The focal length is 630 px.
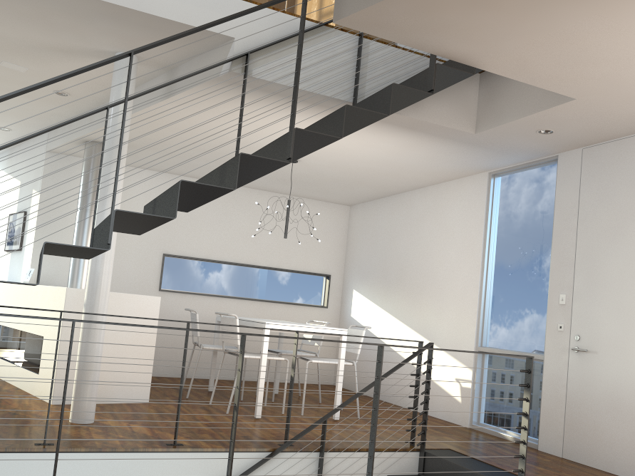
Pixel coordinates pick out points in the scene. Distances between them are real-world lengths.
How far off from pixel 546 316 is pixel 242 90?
2772mm

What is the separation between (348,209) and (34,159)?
11.7 feet

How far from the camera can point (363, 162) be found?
18.5ft

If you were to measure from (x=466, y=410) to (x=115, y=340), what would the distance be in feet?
9.61

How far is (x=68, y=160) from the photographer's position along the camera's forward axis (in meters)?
6.54

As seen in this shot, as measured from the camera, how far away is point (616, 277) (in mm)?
4115

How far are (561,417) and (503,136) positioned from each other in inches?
79.3

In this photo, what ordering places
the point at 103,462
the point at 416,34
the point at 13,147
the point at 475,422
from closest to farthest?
1. the point at 416,34
2. the point at 103,462
3. the point at 475,422
4. the point at 13,147

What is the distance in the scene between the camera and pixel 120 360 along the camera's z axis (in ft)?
15.8

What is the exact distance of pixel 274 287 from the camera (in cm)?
745

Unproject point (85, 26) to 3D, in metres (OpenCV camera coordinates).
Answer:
(-1.39, -1.27, 3.86)

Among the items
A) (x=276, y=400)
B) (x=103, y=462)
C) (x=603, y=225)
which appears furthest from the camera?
(x=276, y=400)

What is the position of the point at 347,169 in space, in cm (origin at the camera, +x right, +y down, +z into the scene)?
(28, -64, 593)

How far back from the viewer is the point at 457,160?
207 inches

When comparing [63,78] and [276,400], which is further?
[276,400]

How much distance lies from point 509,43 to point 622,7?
1.78 feet

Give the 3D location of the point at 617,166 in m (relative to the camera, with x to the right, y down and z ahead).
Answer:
(2.01, -0.48, 4.25)

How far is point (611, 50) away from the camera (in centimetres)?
304

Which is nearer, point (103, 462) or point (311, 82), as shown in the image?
point (103, 462)

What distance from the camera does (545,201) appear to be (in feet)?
16.1

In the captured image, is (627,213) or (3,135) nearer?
(627,213)

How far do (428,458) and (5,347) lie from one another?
384cm

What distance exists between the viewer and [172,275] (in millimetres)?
6970
